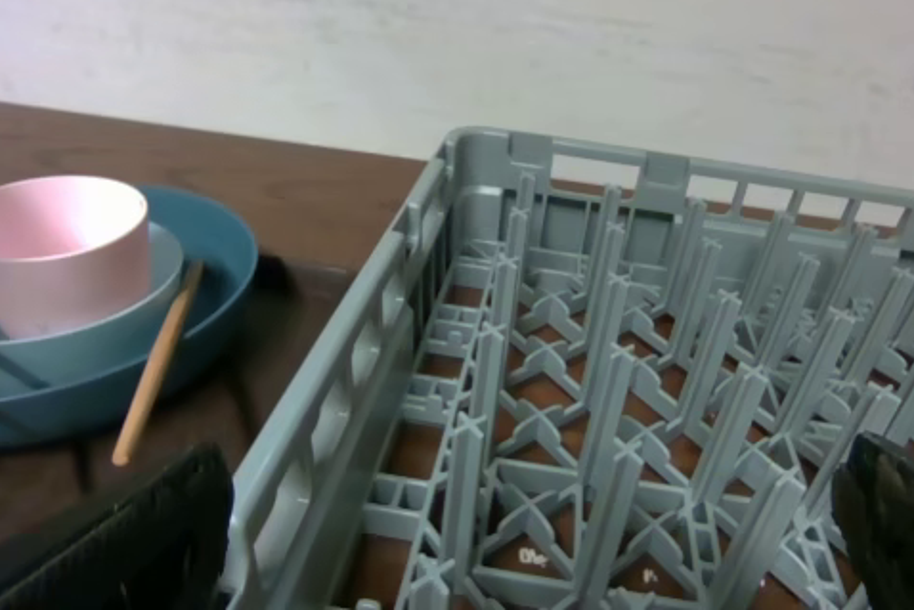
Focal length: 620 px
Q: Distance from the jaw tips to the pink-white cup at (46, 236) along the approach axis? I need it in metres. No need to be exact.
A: 0.20 metres
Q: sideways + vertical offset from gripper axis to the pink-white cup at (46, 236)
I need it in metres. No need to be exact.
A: Left by 0.23 metres and down by 0.04 metres
